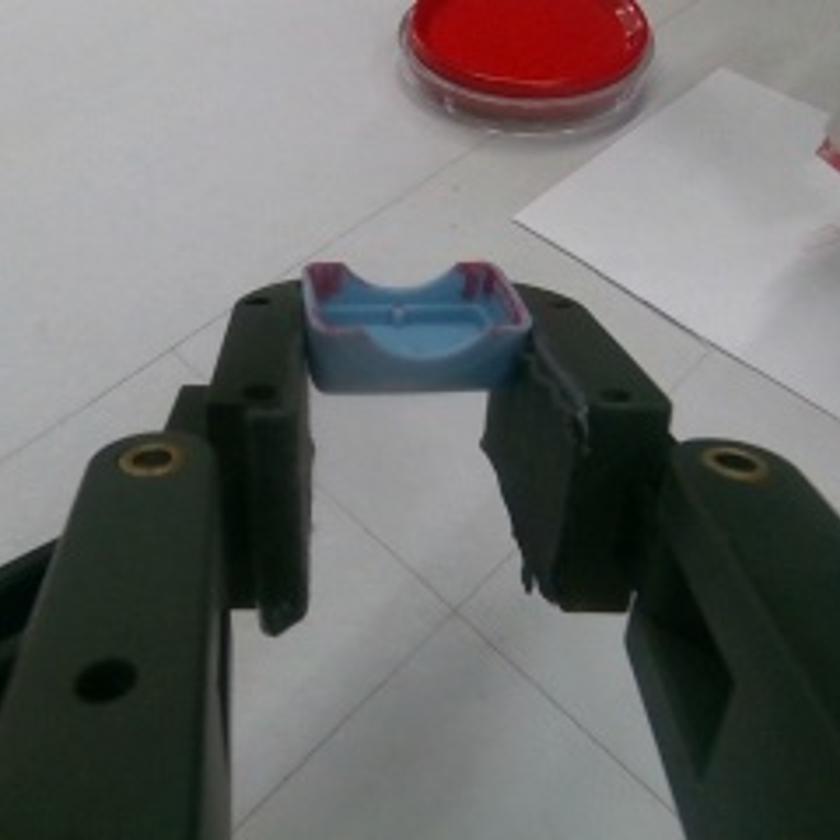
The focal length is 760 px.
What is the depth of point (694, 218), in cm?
20.8
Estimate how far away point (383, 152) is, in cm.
22.8
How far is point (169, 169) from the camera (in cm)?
22.7
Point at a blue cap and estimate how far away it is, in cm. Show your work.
Location: (414, 327)
Opposite edges: (309, 329), (530, 329)
Size in the image = 530 - 309 = 221 px
True size: about 2.3 cm
Distance = focal length * true size / size in the image = 760 * 2.3 / 221 = 7.9 cm
